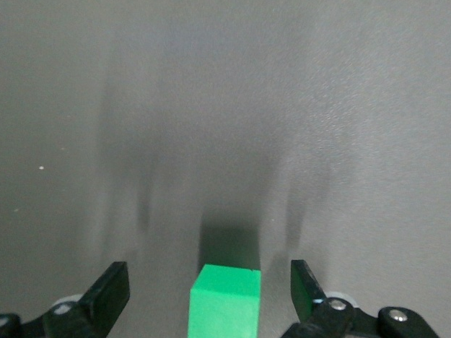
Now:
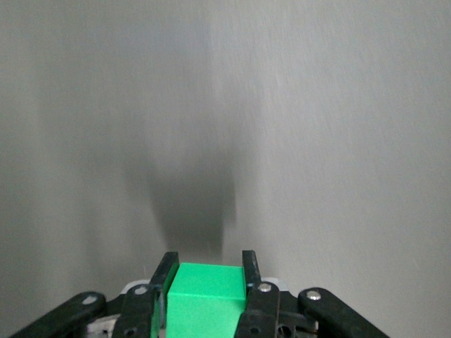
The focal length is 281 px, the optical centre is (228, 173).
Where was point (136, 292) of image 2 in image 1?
on the gripper
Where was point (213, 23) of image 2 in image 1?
[333, 260]
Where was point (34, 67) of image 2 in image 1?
[143, 235]
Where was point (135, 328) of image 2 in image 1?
on the gripper
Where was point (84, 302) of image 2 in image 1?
on the gripper
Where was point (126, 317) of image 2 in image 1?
on the gripper
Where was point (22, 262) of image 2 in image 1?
out of view
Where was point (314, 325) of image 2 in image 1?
on the gripper
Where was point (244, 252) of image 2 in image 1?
on the gripper
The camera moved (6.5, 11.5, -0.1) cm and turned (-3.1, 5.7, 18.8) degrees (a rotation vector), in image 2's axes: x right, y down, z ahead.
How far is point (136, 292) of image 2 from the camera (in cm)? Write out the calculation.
Same point in image 1: it moves with the camera, so can't triangulate
Depth by eye ≈ 11.5 cm
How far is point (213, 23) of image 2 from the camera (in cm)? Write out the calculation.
Same point in image 1: (333, 260)
Lens distortion: small
Without the rotation = (333, 260) rotated by (3.1, -5.7, -18.8) degrees = (320, 209)
Shift in y = 209 - 23 = 186 px
Pixels from centre = 209 - 173 = 36 px
Depth = (focal length · move down - pixels from centre · move ahead) / shift = (281 · 11.5 - 36 · (-0.1)) / 186 = (3231.5 - (-3.6)) / 186 = 3235.1 / 186 = 17.4 cm
